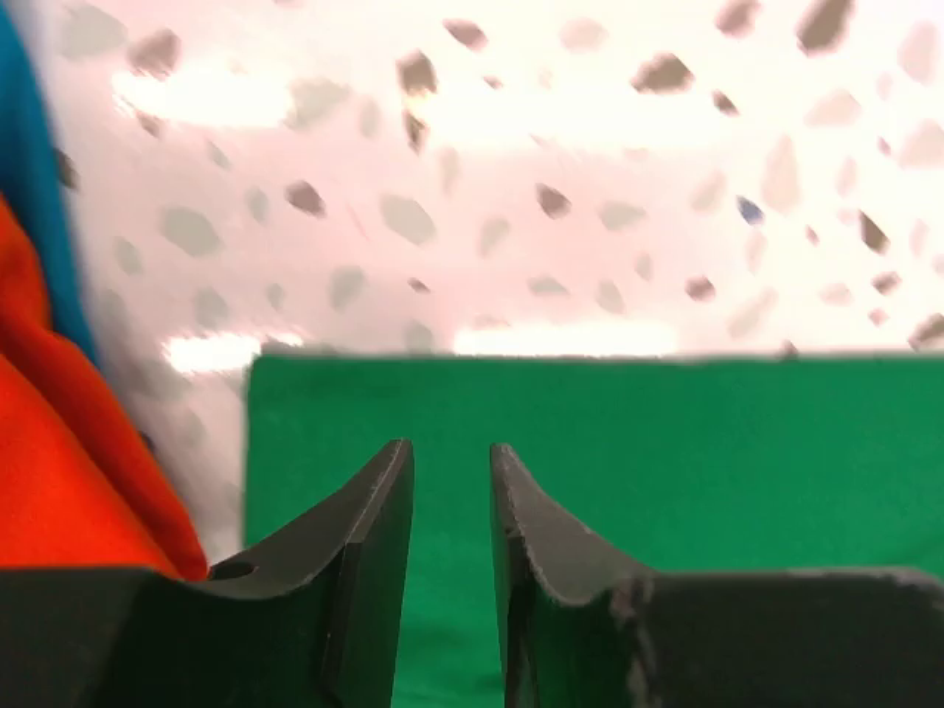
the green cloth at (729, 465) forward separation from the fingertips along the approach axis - 4 cm
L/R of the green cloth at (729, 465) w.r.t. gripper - Right
